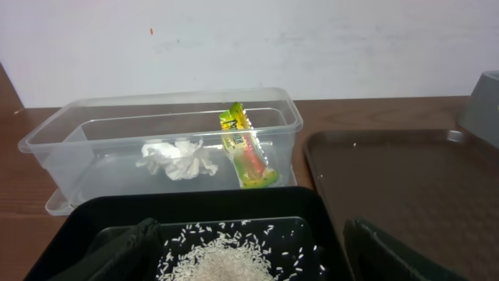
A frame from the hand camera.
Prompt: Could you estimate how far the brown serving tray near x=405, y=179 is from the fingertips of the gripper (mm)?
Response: 342mm.

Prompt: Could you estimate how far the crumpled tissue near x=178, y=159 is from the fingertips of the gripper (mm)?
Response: 231mm.

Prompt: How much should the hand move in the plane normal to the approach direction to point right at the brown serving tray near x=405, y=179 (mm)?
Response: 219mm right / 134mm down.

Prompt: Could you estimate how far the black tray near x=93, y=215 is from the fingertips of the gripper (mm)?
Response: 266mm.

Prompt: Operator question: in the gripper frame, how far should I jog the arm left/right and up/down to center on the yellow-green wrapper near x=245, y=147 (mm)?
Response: 7mm left / 70mm down.

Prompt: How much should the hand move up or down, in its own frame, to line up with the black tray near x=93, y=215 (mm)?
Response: 129mm down.

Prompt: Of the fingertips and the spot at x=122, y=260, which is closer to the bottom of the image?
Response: The spot at x=122, y=260.

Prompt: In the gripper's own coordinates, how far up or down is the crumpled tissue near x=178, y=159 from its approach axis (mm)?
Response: 84mm down.

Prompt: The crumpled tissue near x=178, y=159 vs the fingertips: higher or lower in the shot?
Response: Higher.

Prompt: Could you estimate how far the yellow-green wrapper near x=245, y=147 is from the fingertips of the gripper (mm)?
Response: 215mm.

